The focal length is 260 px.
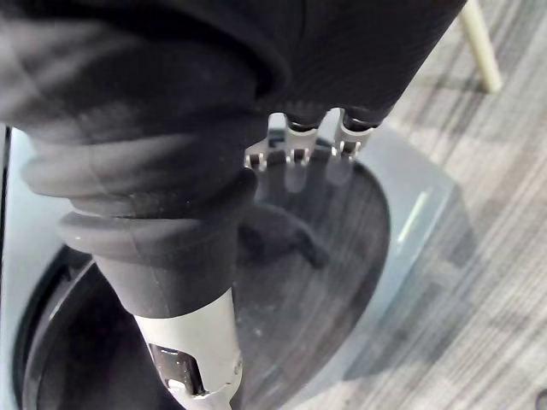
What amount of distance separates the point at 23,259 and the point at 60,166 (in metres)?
0.139

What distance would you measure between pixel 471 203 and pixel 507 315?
0.208 meters

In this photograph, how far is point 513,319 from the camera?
0.441 metres

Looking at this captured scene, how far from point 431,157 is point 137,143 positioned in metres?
0.657

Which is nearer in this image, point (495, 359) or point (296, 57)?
point (296, 57)

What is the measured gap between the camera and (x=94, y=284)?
0.151 meters

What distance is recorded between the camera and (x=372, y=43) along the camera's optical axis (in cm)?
6.4

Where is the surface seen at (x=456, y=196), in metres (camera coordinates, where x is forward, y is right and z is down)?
(0.525, 0.386, -0.037)

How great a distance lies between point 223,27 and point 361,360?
744 mm

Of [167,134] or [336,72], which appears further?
[336,72]

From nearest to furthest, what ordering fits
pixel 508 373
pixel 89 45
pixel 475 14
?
pixel 89 45
pixel 475 14
pixel 508 373

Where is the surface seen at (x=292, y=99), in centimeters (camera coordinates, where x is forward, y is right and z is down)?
(7.9, 0.8, -3.5)

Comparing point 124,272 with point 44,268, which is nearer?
point 124,272

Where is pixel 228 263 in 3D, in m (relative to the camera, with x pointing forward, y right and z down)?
(0.073, -0.011, 0.014)

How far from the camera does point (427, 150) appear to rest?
0.573m

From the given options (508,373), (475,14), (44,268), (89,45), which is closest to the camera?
(89,45)

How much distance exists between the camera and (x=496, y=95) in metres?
0.494

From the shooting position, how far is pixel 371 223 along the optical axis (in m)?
0.328

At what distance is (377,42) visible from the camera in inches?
2.53

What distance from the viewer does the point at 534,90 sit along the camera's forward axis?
451 mm

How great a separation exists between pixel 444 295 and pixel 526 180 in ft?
0.838

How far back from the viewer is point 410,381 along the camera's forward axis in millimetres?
547

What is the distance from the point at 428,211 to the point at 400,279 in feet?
0.545
